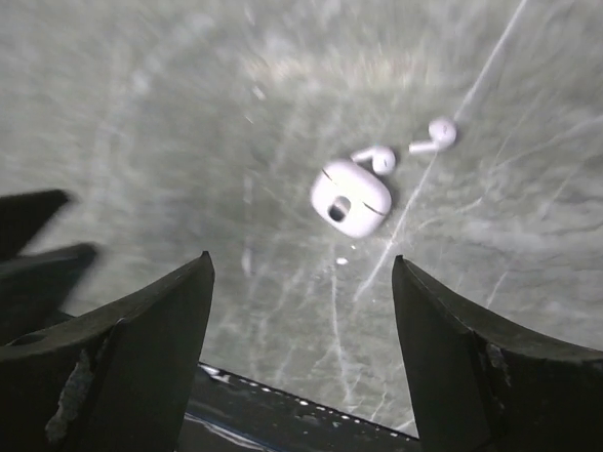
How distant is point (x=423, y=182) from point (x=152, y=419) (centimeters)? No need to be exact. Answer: 22 centimeters
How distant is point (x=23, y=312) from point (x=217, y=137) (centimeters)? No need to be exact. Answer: 19 centimeters
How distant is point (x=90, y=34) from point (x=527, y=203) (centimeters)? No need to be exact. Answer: 39 centimeters
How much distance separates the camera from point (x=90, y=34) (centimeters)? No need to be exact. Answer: 37 centimeters
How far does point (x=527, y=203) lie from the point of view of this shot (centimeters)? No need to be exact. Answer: 24 centimeters
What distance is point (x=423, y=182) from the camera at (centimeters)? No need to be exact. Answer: 27 centimeters
